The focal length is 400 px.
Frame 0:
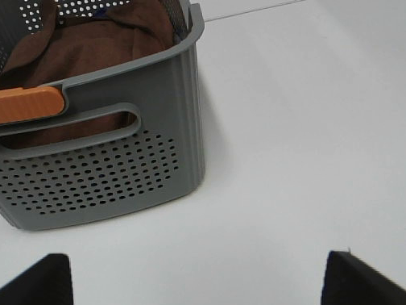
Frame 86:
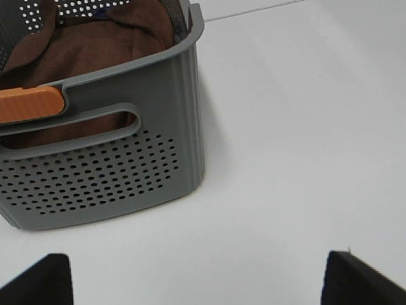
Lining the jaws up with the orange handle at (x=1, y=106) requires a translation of 13.7 centimetres to the left and 1.7 centimetres up.
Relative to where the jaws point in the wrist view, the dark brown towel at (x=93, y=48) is 4.7 centimetres up.
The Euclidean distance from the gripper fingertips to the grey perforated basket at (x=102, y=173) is 27.2 centimetres.
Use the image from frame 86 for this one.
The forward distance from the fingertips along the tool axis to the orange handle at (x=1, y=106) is 18.5 centimetres.
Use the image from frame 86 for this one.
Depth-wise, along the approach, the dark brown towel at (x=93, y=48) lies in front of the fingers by 36.7 centimetres.
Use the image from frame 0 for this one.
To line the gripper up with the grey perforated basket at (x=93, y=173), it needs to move 9.2 centimetres to the left.
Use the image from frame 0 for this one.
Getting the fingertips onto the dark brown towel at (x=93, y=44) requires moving 11.1 centimetres to the left, 5.1 centimetres up and 37.5 centimetres forward.
